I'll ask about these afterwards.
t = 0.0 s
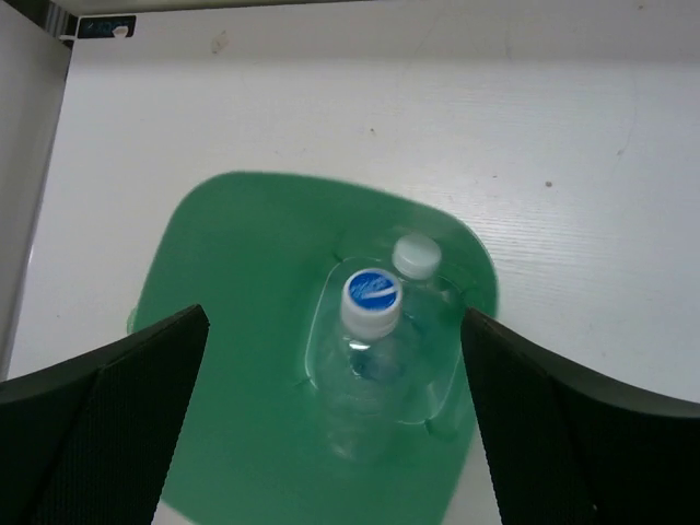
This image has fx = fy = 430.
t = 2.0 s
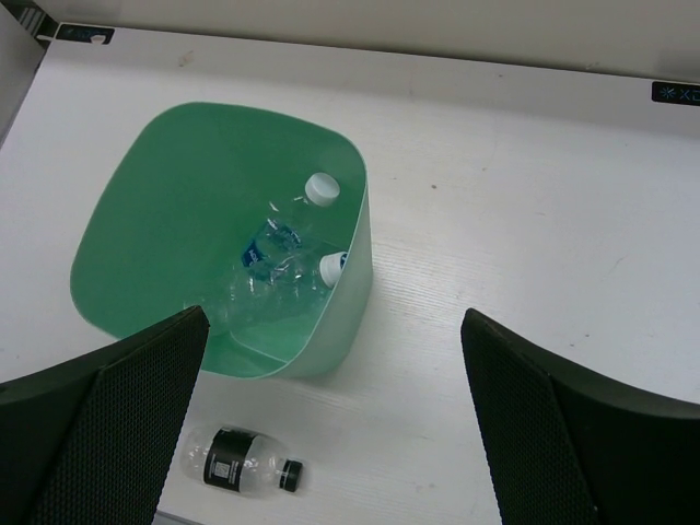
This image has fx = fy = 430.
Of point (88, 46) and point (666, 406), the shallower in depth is point (666, 406).
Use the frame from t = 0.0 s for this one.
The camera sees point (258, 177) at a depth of 25.8 cm.
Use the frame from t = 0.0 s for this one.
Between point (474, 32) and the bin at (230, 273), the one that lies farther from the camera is point (474, 32).
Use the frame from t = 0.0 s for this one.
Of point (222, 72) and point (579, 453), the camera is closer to point (579, 453).
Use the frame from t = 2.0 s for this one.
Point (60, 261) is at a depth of 62.7 cm.
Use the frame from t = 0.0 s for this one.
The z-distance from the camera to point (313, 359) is 47.0 cm.
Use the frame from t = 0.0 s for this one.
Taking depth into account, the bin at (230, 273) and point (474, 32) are 39.4 cm apart.
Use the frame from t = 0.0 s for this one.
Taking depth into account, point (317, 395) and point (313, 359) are 3.9 cm apart.
